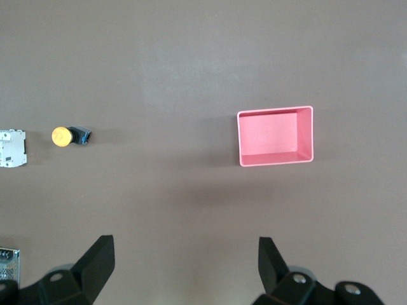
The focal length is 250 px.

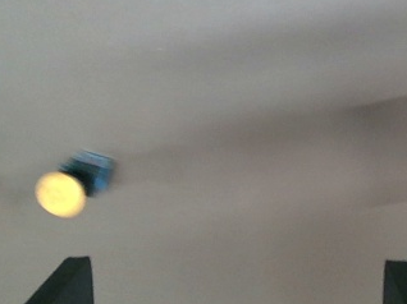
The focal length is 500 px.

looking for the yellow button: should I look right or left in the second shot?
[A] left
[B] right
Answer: A
